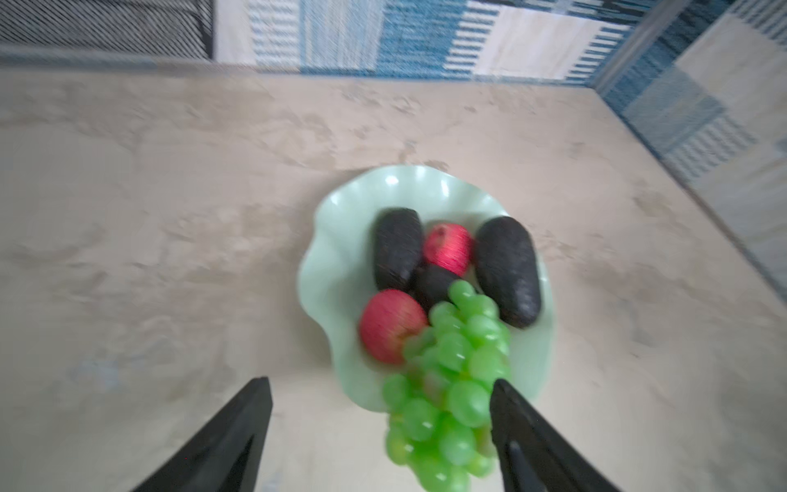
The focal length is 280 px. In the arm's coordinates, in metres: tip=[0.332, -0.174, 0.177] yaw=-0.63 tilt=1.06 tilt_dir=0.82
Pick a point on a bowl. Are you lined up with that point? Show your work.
Bowl: pixel (337, 289)
Where the gripper would land if lowered vertically: (337, 418)
Error right in the picture ≈ -0.009 m
Error up in the picture ≈ 0.091 m
Picture right, in the arm's axes = (cos(yaw), sin(yaw)) = (cos(-0.63), sin(-0.63)) = (0.808, -0.589)
Picture up, in the arm's axes = (-sin(yaw), cos(yaw)) = (0.589, 0.808)
Move = error right × picture right + error up × picture up = -0.009 × (0.808, -0.589) + 0.091 × (0.589, 0.808) = (0.046, 0.079) m
Target = tip + move = (0.332, -0.174) + (0.046, 0.079) = (0.378, -0.095) m
Length of the move = √(0.046² + 0.079²) = 0.091 m
Lined up (within 0.02 m)? 0.091 ≥ 0.02, so no
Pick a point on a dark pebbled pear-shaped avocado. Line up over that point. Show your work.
Dark pebbled pear-shaped avocado: pixel (433, 277)
Where the gripper would land if lowered vertically: (337, 418)
Error right in the picture ≈ 0.073 m
Error up in the picture ≈ 0.098 m
Picture right, in the arm's axes = (cos(yaw), sin(yaw)) = (cos(-0.63), sin(-0.63)) = (0.808, -0.589)
Picture up, in the arm's axes = (-sin(yaw), cos(yaw)) = (0.589, 0.808)
Move = error right × picture right + error up × picture up = 0.073 × (0.808, -0.589) + 0.098 × (0.589, 0.808) = (0.117, 0.036) m
Target = tip + move = (0.332, -0.174) + (0.117, 0.036) = (0.449, -0.138) m
Length of the move = √(0.117² + 0.036²) = 0.122 m
Lined up already (within 0.02 m)? 0.122 ≥ 0.02, so no
